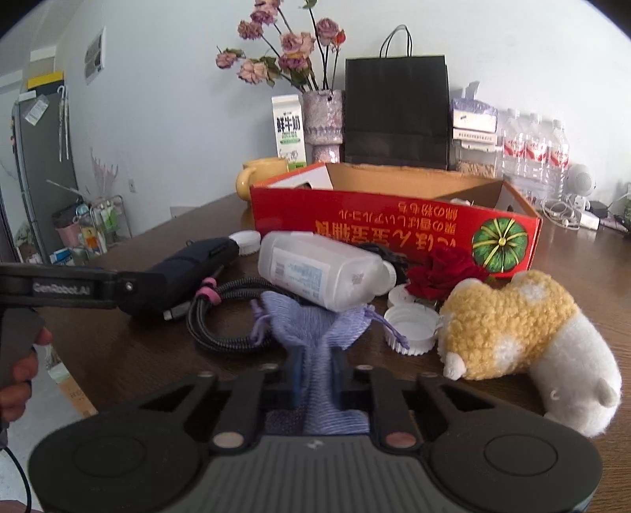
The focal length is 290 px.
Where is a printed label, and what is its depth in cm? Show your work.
Location: (323, 272)
Edges: (292, 292), (303, 257)
Apparent span = sqrt((303 - 292)**2 + (292 - 257)**2) = 37 px
Physical span ~ 2.7 cm
Distance = focal length * physical span / apparent span = 290 * 2.7 / 37 = 21.2 cm
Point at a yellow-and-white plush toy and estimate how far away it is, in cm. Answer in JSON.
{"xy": [524, 336], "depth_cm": 13.2}
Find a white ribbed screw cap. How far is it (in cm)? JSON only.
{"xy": [409, 330], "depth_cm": 18.7}
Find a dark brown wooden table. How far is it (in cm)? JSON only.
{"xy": [138, 347], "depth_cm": 20.2}
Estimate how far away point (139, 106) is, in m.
1.092
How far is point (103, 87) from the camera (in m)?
1.162
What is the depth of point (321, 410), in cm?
10.3
